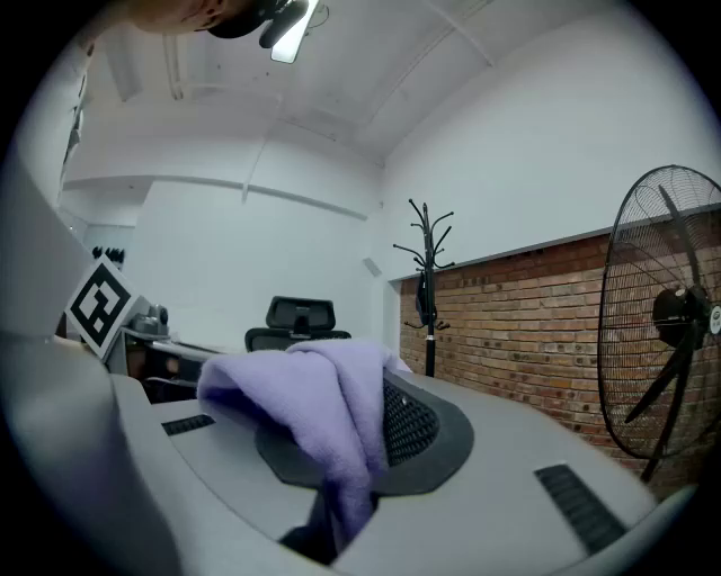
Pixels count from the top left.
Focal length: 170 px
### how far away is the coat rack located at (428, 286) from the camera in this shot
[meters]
0.850 meters.

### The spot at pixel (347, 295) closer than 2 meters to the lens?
yes

